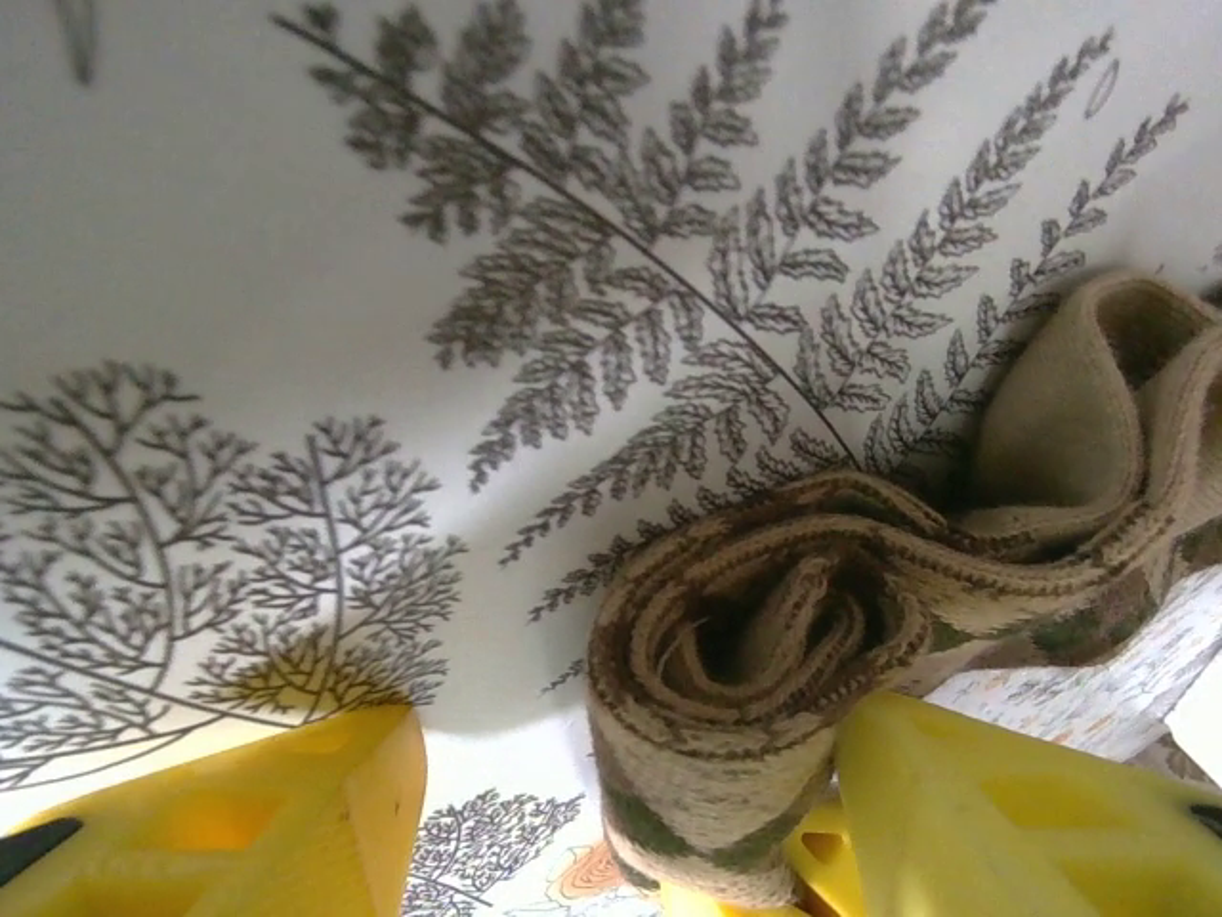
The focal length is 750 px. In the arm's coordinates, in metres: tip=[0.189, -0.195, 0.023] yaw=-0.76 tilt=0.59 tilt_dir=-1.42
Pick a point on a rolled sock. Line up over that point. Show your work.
Rolled sock: at (764, 652)
Going straight down, the gripper lands at: (631, 731)
Error right in the picture ≈ 0.017 m
Error up in the picture ≈ 0.012 m
Picture right, in the arm's axes = (cos(yaw), sin(yaw)) = (cos(-0.76), sin(-0.76)) = (0.725, -0.689)
Picture up, in the arm's axes = (-sin(yaw), cos(yaw)) = (0.689, 0.725)
Move = error right × picture right + error up × picture up = 0.017 × (0.725, -0.689) + 0.012 × (0.689, 0.725) = (0.021, -0.003) m
Target = tip + move = (0.189, -0.195) + (0.021, -0.003) = (0.210, -0.198) m
Length of the move = √(0.021² + (-0.003)²) = 0.021 m
Lined up already (within 0.02 m)? 0.021 ≥ 0.02, so no
